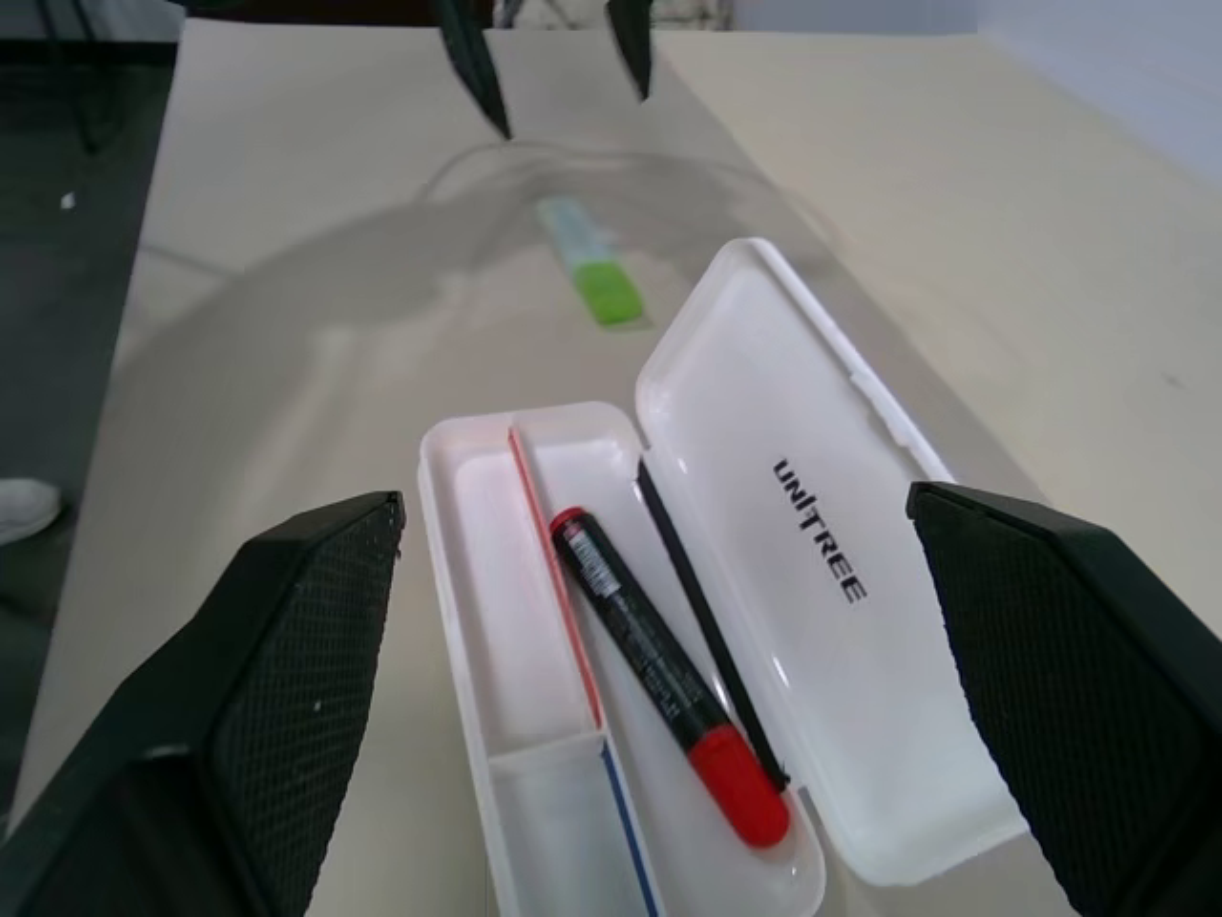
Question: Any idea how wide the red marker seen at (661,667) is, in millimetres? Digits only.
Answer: 16

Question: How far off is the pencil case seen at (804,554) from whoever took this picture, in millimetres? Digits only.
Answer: 226

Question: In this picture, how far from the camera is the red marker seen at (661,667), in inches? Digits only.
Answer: 9.1

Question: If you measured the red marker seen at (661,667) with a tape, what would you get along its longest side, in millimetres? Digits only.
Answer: 121

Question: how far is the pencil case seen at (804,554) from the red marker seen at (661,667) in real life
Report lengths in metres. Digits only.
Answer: 0.056

